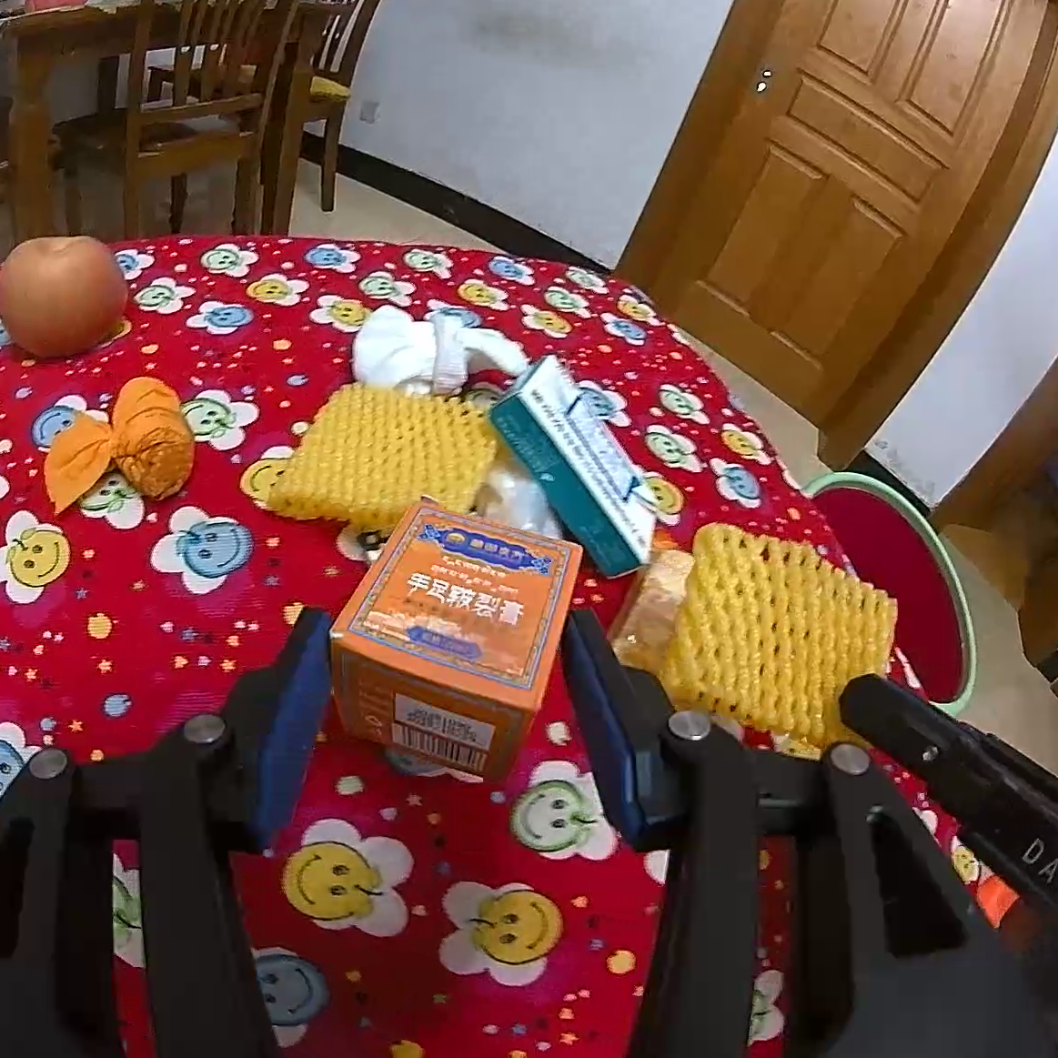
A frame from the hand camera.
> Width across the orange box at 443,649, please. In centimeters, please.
4.4cm
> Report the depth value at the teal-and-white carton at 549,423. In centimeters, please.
20.9cm
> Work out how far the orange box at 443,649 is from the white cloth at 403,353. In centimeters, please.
17.9cm
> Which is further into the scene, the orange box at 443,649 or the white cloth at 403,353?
the white cloth
